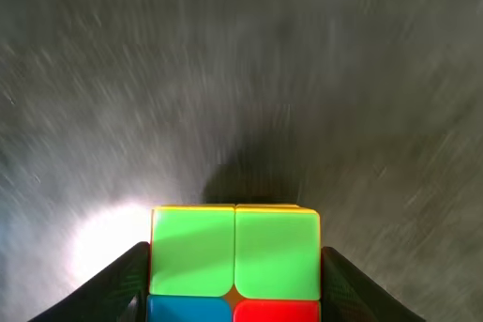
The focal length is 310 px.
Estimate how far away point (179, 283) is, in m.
0.075
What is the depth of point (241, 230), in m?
0.085
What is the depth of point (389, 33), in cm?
16.4
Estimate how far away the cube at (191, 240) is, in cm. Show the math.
True size: about 2.3 cm
Endpoints: (191, 207), (191, 295)
Size in the image = 295 - 207 = 88 px
Depth = focal length * true size / size in the image = 310 * 2.3 / 88 = 8.1 cm
